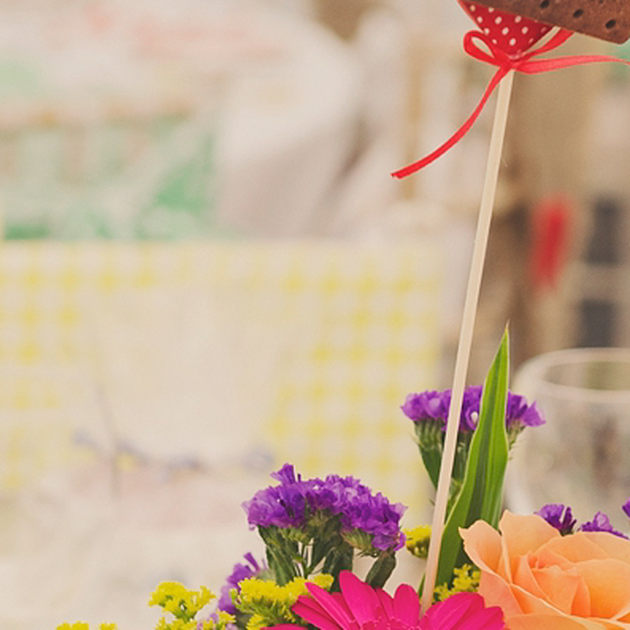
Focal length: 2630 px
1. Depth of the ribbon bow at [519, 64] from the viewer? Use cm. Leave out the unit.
80.5
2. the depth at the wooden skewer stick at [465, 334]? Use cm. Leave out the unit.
80.3
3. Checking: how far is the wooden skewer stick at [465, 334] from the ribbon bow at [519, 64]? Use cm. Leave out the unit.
8.4
